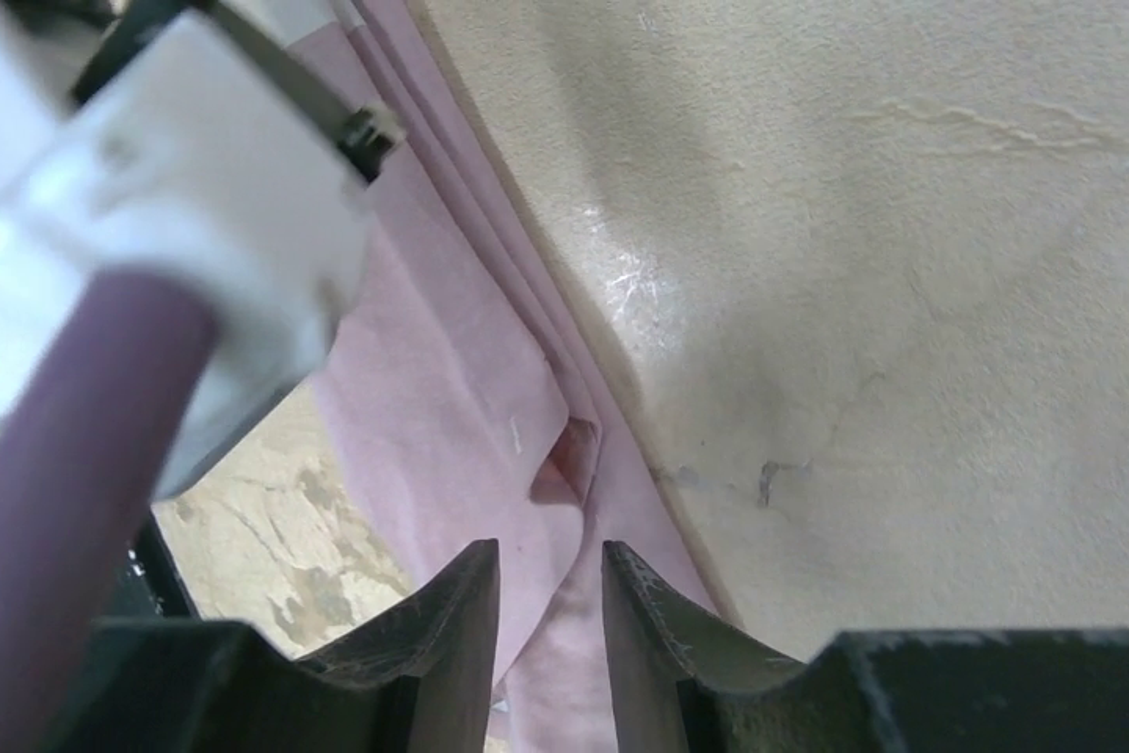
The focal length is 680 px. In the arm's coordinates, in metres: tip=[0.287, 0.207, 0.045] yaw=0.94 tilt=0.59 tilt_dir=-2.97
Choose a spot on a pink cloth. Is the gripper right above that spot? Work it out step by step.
Pink cloth: pixel (477, 427)
Spot straight below the gripper: (606, 480)
Error right in the image ≈ -0.036 m
Error up in the image ≈ 0.010 m
Image right, in the arm's axes = (cos(yaw), sin(yaw)) = (cos(0.94), sin(0.94)) = (0.590, 0.808)
Image up, in the arm's axes = (-sin(yaw), cos(yaw)) = (-0.808, 0.590)
Move = error right × image right + error up × image up = -0.036 × (0.590, 0.808) + 0.010 × (-0.808, 0.590) = (-0.029, -0.023) m
Target = tip + move = (0.287, 0.207) + (-0.029, -0.023) = (0.258, 0.184) m
Length of the move = √((-0.029)² + (-0.023)²) = 0.037 m
Lined up (within 0.02 m)? 0.037 ≥ 0.02, so no
